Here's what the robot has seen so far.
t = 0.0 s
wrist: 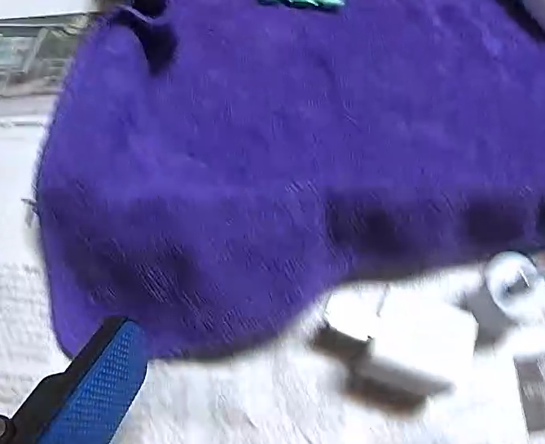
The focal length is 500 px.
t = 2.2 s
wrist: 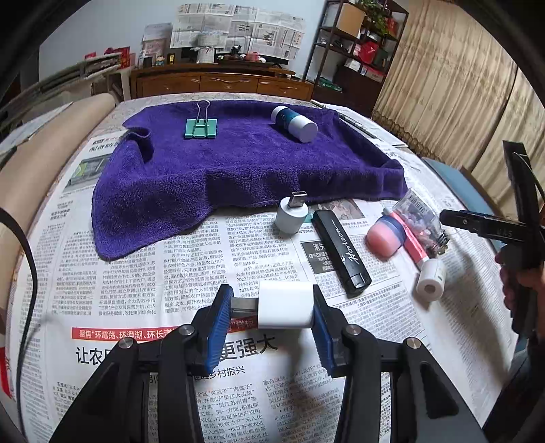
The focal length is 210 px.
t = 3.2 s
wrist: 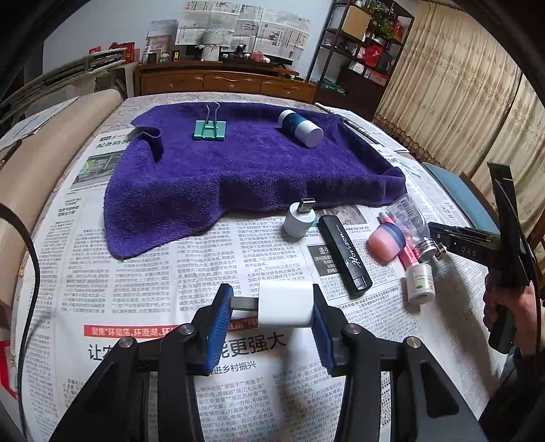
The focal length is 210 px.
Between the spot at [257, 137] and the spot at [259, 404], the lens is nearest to the spot at [259, 404].
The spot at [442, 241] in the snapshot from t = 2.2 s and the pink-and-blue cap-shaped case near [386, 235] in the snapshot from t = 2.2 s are 9cm apart.
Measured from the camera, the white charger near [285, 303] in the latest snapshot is 10cm away.
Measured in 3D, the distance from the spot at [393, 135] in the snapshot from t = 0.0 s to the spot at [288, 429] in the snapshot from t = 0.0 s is 12cm.
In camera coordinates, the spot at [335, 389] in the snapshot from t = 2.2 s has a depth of 10cm.
